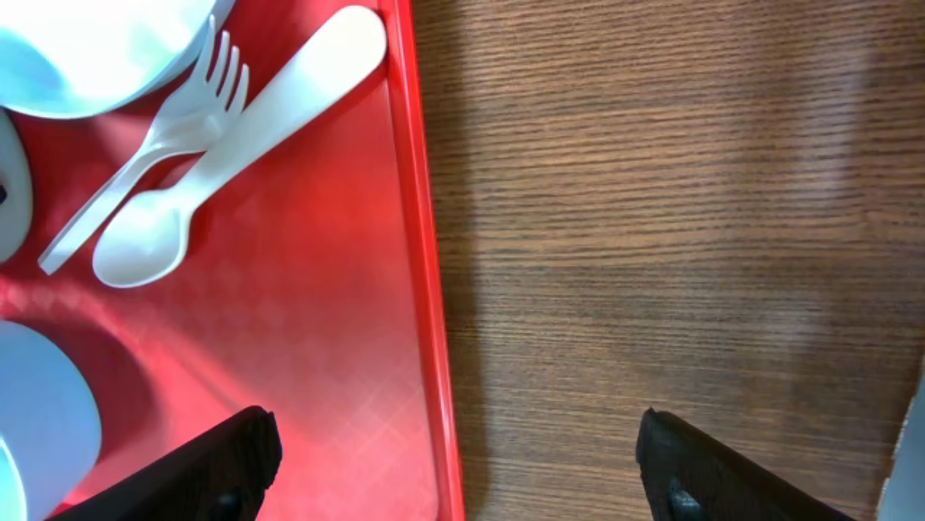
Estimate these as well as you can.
Determine the left-right offset of the white spoon handle at (338, 57) from the fingertips.
=> It's 4.0 cm left.
In the wrist image, what vertical offset does the white spoon handle at (338, 57) have from the end effector's pointing axis?
=> You need 6.8 cm up.
Still short of the white spoon handle at (338, 57) after the jaws advance 20 cm straight ahead?
=> No.
